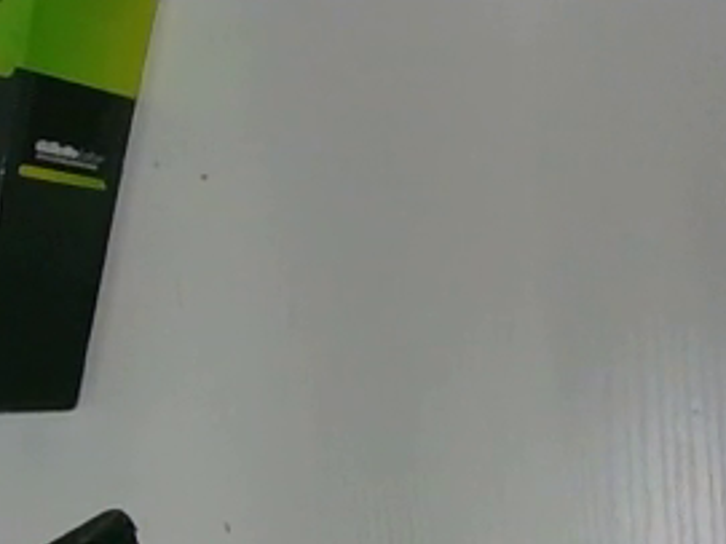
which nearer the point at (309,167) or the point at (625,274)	The point at (625,274).
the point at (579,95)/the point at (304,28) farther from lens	The point at (304,28).
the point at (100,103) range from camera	43.9 cm.
